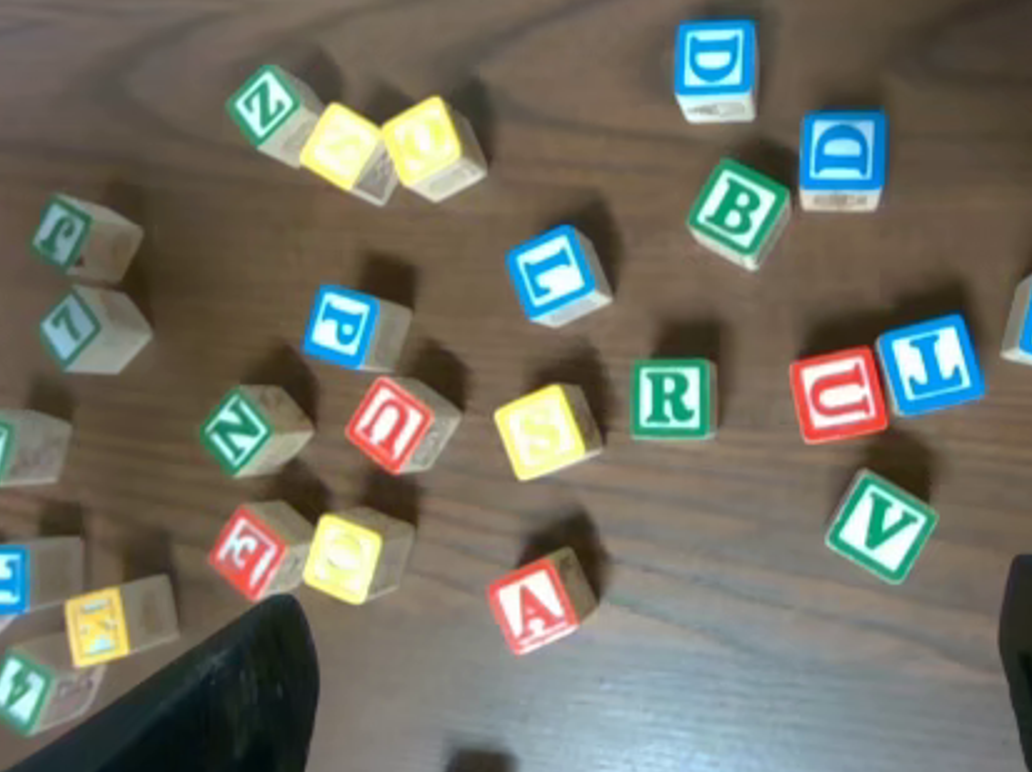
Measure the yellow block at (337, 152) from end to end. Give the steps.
Physical size ≈ 3.0 cm
Endpoints: (324, 175), (360, 115)
Size in the image = √((360 - 324)² + (175 - 115)²) = 70 px
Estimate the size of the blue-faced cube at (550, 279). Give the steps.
Physical size ≈ 3.5 cm
Endpoints: (517, 295), (596, 259)
Size in the image = √((596 - 517)² + (295 - 259)²) = 87 px
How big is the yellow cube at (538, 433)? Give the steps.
Physical size ≈ 3.5 cm
Endpoints: (505, 447), (588, 414)
Size in the image = √((588 - 505)² + (447 - 414)²) = 89 px
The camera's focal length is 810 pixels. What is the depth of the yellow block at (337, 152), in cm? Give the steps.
Distance = focal length · physical size / size in the image = 810 · 3.0 / 70 = 34.7 cm
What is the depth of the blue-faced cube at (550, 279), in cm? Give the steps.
Distance = focal length · physical size / size in the image = 810 · 3.5 / 87 = 32.6 cm
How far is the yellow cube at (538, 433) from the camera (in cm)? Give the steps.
Distance = focal length · physical size / size in the image = 810 · 3.5 / 89 = 31.9 cm
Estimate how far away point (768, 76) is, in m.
0.340
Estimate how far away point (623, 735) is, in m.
0.332
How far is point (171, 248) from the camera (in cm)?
40.1
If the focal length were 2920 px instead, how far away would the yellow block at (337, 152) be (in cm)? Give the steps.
Distance = focal length · physical size / size in the image = 2920 · 3.0 / 70 = 125.1 cm
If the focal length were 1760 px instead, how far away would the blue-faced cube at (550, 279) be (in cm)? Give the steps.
Distance = focal length · physical size / size in the image = 1760 · 3.5 / 87 = 70.8 cm
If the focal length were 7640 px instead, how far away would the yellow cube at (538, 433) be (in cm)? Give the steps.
Distance = focal length · physical size / size in the image = 7640 · 3.5 / 89 = 300.4 cm
